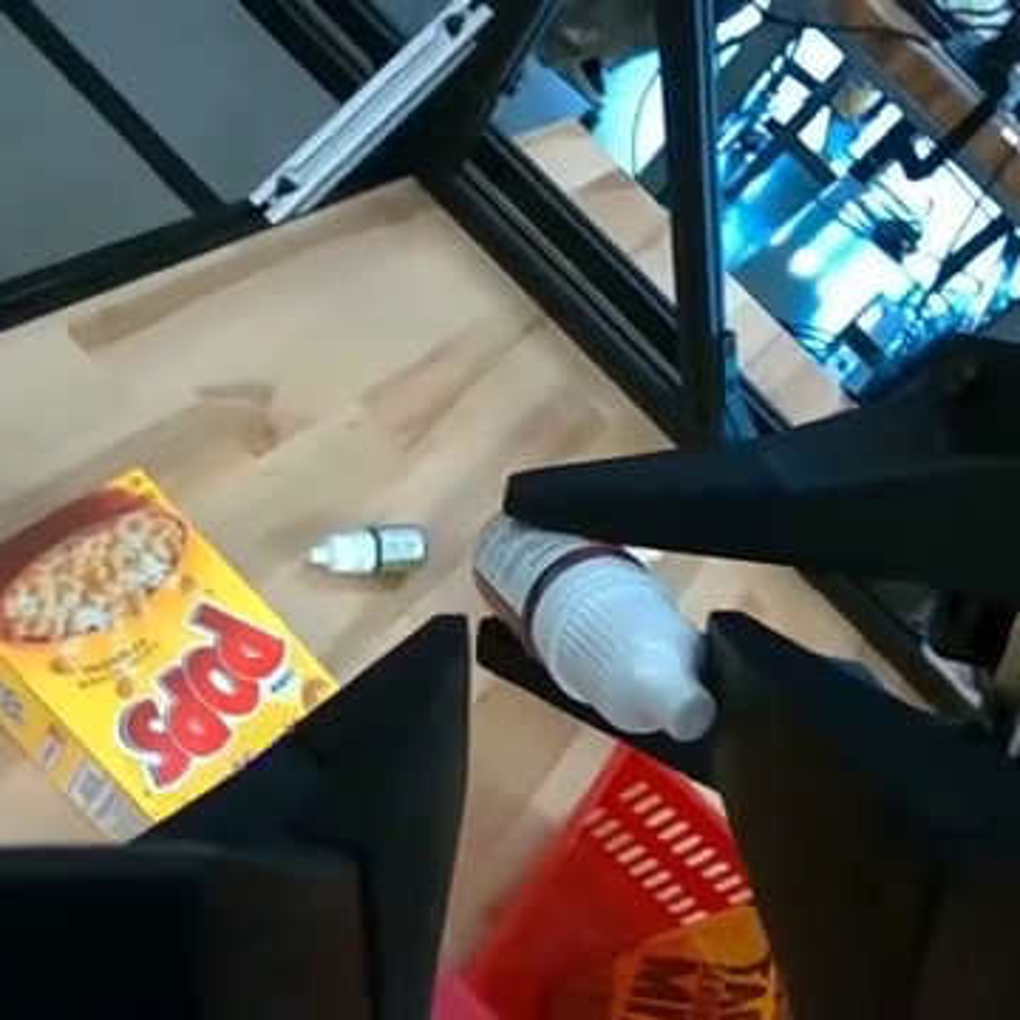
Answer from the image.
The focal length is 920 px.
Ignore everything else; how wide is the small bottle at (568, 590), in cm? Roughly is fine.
Around 2 centimeters across.
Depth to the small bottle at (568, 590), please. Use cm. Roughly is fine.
It's 12 centimeters away.
